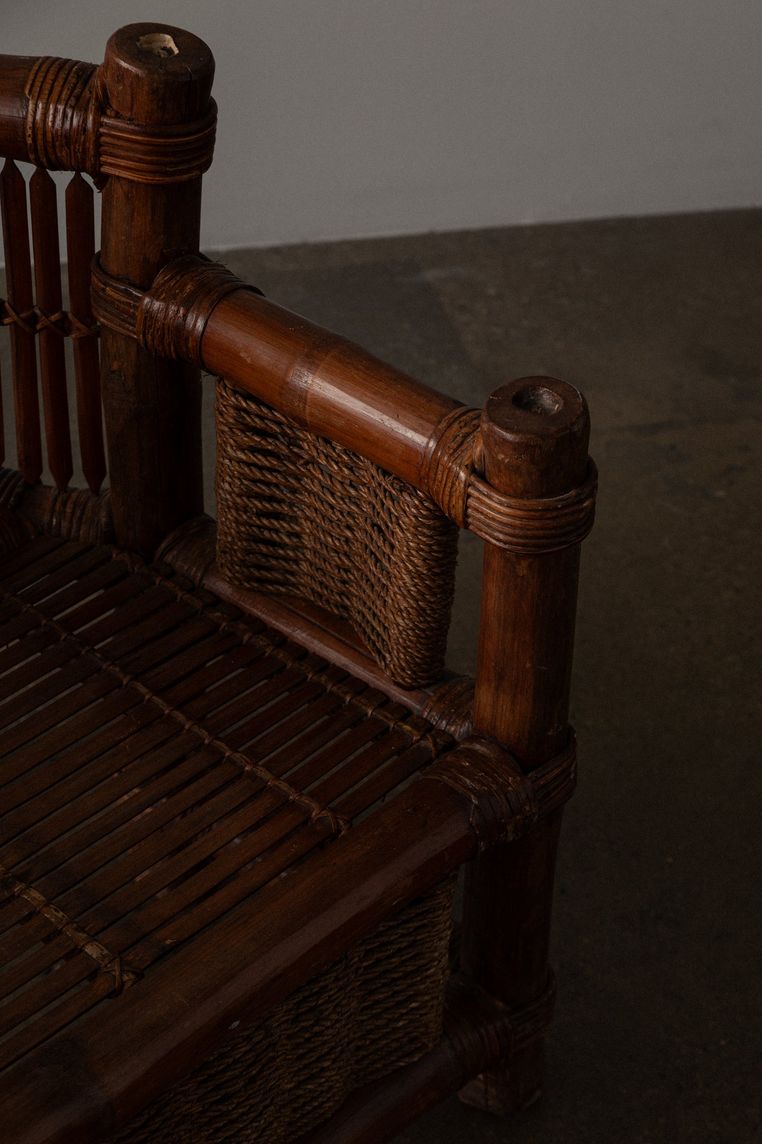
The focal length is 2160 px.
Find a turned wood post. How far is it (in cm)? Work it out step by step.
Position in the image: (524, 709)
Edges: (502, 1110), (536, 378)
Size in pixels = sqrt((536 - 502)^2 + (1110 - 378)^2) = 733 px
Physical size: about 54.1 cm
Distance = focal length * physical size / size in pixels = 2160 * 54.1 / 733 = 159.4 cm
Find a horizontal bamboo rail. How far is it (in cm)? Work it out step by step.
Position in the image: (325, 383)
Edges: (210, 317), (430, 443)
Size in pixels = sqrt((430 - 210)^2 + (443 - 317)^2) = 254 px
Physical size: about 19.0 cm
Distance = focal length * physical size / size in pixels = 2160 * 19.0 / 254 = 161.6 cm
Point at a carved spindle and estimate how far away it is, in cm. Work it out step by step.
Position in the image: (83, 324)
Edges: (78, 173), (94, 491)
Size in pixels = sqrt((94 - 78)^2 + (491 - 173)^2) = 318 px
Physical size: about 27.3 cm
Distance = focal length * physical size / size in pixels = 2160 * 27.3 / 318 = 185.4 cm
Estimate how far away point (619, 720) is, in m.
2.320
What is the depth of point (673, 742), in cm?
229.2
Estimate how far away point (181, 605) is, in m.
1.849
